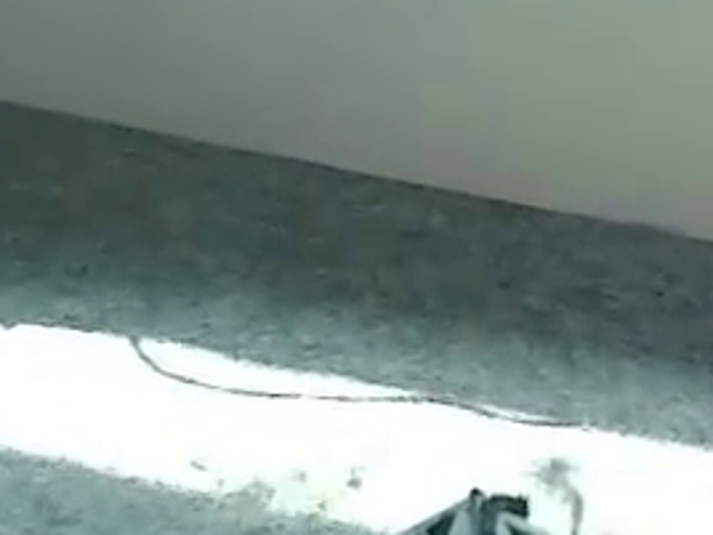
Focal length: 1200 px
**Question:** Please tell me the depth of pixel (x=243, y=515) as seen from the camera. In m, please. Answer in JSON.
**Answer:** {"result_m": 0.307}

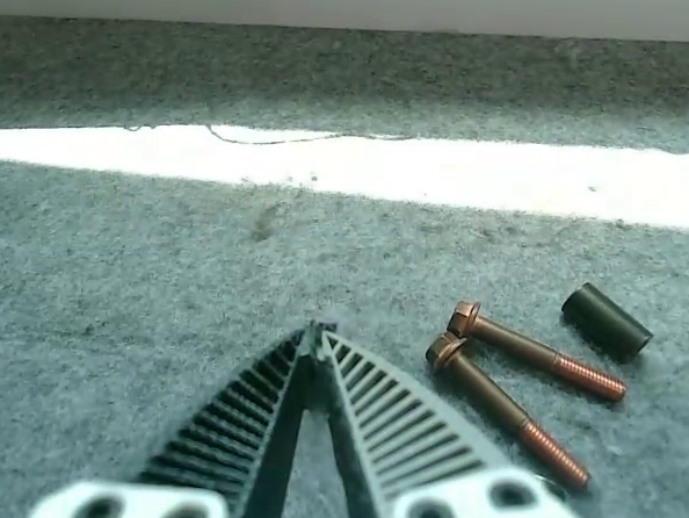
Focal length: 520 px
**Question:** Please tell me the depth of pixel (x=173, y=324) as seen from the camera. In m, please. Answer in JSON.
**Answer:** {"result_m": 0.241}

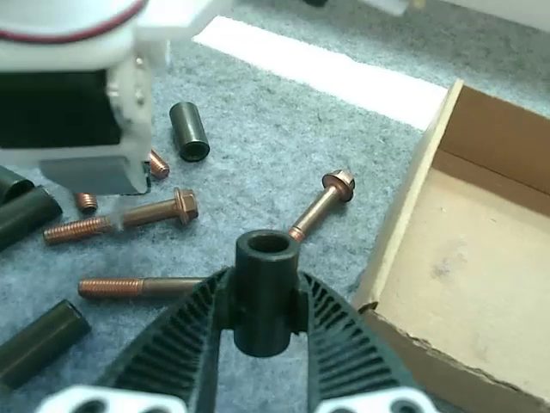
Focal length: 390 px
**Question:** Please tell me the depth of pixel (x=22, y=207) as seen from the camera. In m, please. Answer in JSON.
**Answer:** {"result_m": 0.187}

